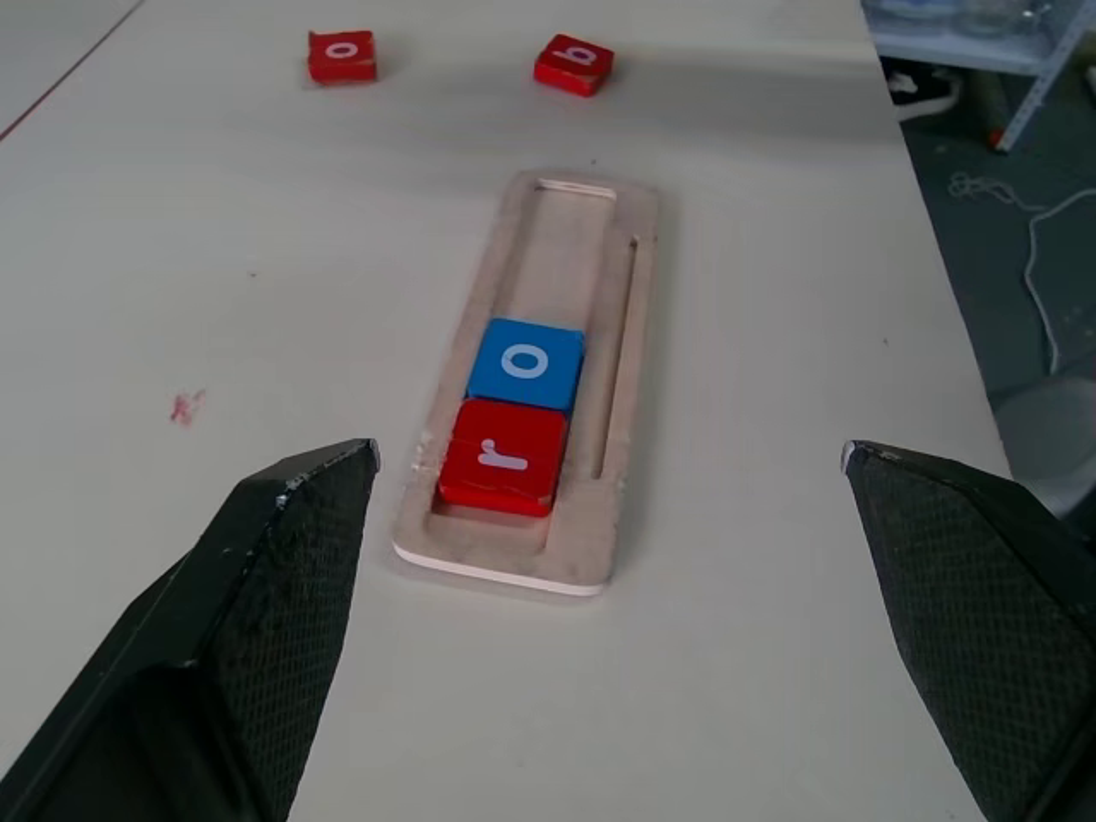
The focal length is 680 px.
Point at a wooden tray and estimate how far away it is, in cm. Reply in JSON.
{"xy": [569, 261], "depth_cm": 24.0}
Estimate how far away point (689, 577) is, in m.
0.179
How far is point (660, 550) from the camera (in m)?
0.182
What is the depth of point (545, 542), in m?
0.178
